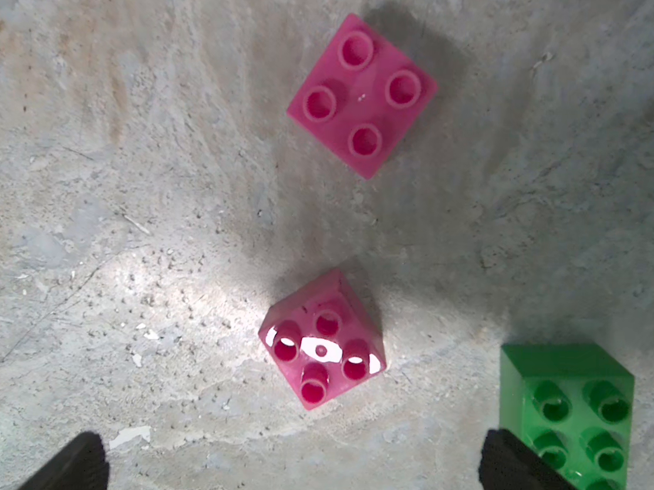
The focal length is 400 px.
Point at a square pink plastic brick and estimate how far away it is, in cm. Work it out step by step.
Pixel: (365, 94)
Opposite edges: (317, 62), (405, 133)
Size in the image = sqrt((405 - 317)^2 + (133 - 62)^2) = 113 px
Real size ≈ 3.2 cm
Depth = focal length * real size / size in the image = 400 * 3.2 / 113 = 11.3 cm
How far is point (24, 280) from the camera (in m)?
0.16
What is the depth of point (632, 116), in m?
0.12
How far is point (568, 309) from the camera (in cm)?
13.7
